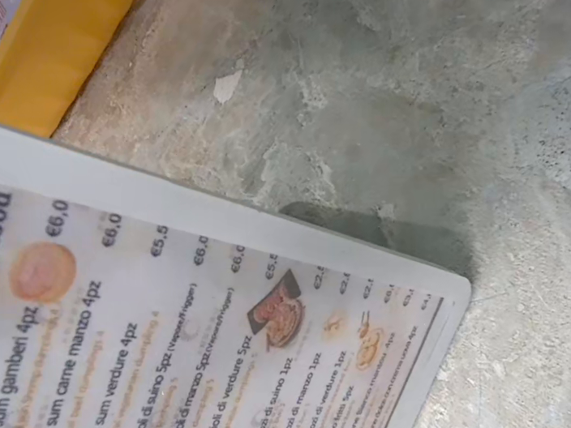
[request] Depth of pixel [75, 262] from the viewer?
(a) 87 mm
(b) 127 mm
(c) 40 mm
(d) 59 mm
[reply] b
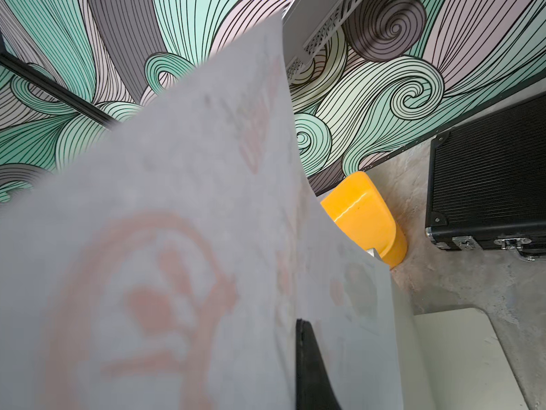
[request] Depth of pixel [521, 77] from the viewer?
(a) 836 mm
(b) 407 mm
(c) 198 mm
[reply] b
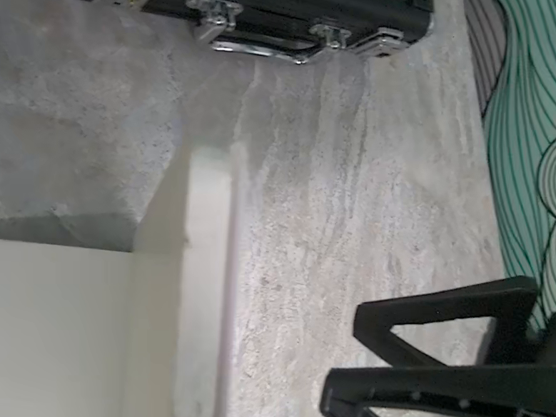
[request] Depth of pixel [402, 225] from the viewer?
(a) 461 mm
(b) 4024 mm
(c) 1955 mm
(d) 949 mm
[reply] a
